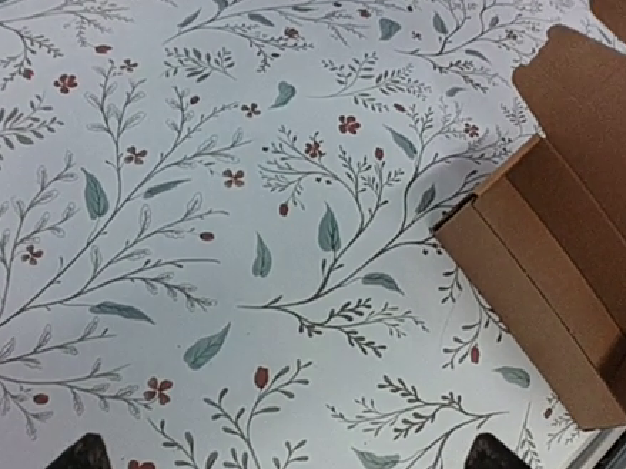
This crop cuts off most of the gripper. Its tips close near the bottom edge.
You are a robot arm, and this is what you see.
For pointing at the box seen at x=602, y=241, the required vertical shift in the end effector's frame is down.
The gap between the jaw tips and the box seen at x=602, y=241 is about 0.303 m.
